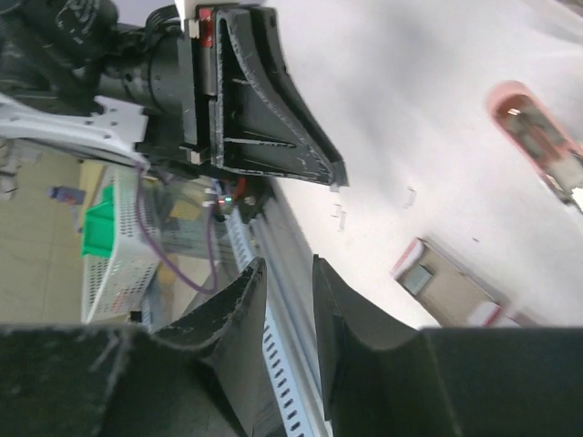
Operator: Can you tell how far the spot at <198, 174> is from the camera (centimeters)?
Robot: About 48.3 cm.
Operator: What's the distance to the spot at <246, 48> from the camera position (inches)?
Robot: About 8.2 in.
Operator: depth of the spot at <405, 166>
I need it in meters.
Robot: About 0.306 m.
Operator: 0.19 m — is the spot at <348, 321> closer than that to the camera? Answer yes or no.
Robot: Yes.
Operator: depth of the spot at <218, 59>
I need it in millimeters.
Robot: About 210 mm.
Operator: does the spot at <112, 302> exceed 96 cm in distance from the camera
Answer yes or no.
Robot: No.
